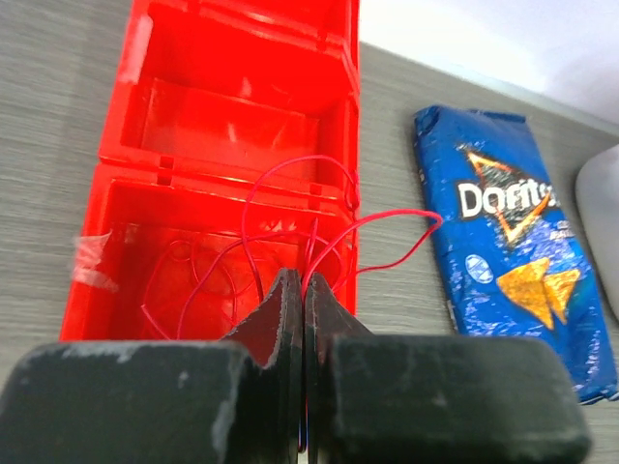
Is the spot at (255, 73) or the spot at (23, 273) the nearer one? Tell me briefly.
That's the spot at (23, 273).
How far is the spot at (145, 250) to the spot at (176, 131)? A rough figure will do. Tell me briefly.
My estimate is 10 centimeters.
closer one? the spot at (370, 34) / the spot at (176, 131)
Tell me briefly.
The spot at (176, 131) is closer.
